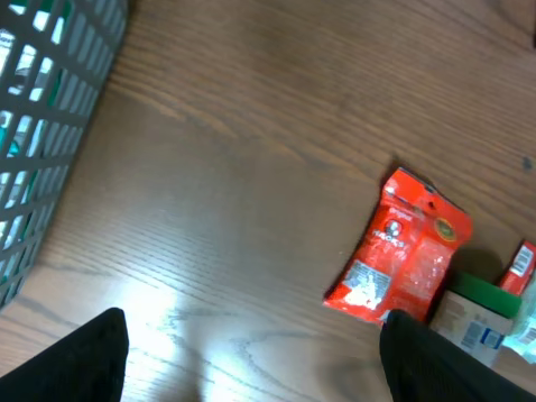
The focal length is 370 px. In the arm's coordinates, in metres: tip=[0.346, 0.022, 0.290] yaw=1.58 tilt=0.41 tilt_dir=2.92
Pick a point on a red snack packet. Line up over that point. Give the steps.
Red snack packet: at (419, 228)
Spot straight below the gripper: (221, 215)
Error right in the picture: about 0.206 m
Error up in the picture: about -0.009 m
Picture right, in the arm's axes = (cos(yaw), sin(yaw)) = (cos(1.58), sin(1.58)) = (-0.009, 1.000)
Picture up, in the arm's axes = (-sin(yaw), cos(yaw)) = (-1.000, -0.009)
Move = error right * picture right + error up * picture up = 0.206 * (-0.009, 1.000) + (-0.009) * (-1.000, -0.009) = (0.007, 0.206) m
New position = tip + move = (0.346, 0.022) + (0.007, 0.206) = (0.353, 0.228) m
Distance to move = sqrt(0.007^2 + 0.206^2) = 0.206 m
Already lined up (within 0.02 m)? 0.206 >= 0.02, so no
